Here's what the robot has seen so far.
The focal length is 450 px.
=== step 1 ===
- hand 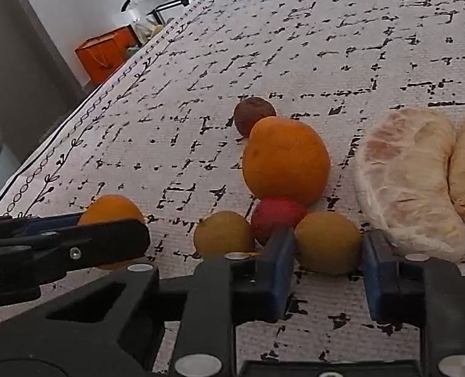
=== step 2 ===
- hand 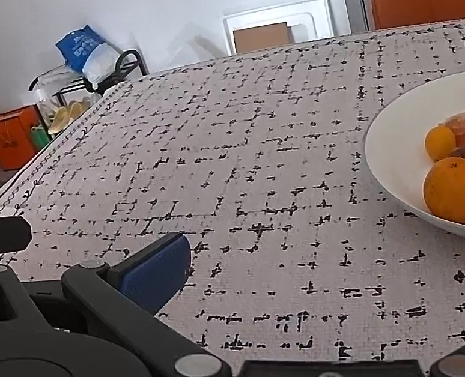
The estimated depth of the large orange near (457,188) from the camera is 23.4 cm.
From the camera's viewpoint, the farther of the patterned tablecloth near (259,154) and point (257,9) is point (257,9).
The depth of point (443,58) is 44.5 cm.
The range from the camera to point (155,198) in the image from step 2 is 40.3 cm.
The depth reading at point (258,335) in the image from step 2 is 24.7 cm.
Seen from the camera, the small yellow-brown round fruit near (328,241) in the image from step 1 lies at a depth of 13.9 cm.
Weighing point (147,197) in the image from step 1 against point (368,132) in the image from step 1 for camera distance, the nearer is point (368,132) in the image from step 1.
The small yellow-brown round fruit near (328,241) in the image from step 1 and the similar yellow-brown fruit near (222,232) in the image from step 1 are 6.4 cm apart.
